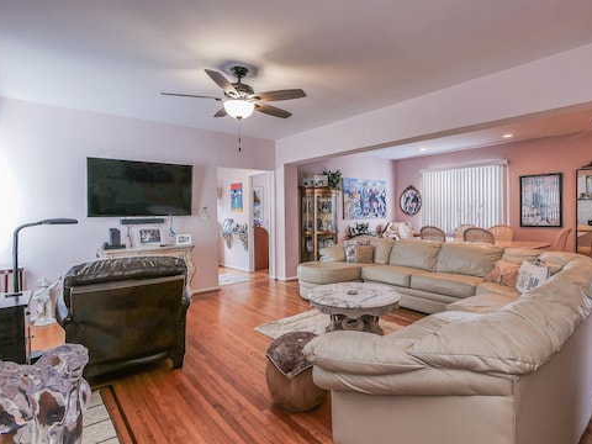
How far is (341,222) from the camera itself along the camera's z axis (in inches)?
289

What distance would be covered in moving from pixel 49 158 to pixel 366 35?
4.12m

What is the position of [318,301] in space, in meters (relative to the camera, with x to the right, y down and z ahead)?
(0.21, 0.70, 2.93)

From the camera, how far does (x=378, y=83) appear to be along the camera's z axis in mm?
3449

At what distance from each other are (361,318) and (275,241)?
11.8ft

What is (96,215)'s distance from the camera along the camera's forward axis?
15.3 feet

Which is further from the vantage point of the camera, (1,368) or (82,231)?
(82,231)

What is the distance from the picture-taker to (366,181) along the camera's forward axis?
7.76 metres

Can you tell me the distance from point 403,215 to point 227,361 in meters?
6.34

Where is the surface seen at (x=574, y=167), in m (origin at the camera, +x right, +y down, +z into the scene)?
(4.73, -0.93, 5.33)

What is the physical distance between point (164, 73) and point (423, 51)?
7.81 feet

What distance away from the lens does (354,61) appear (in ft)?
9.72

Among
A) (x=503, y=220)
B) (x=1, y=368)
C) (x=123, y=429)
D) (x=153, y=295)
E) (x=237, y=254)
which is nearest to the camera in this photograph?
(x=1, y=368)

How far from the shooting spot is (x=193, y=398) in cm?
241

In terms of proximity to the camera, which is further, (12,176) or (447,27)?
(12,176)

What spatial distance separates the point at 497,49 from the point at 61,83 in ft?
13.8

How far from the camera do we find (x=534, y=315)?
1260mm

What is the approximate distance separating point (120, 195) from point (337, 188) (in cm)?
388

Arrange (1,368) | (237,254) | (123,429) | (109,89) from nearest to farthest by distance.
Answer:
(1,368), (123,429), (109,89), (237,254)

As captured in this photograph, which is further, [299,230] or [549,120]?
[299,230]

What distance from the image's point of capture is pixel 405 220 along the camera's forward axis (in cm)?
819

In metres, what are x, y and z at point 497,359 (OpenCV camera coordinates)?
(0.66, 0.45, 1.04)

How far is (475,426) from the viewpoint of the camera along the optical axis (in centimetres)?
111
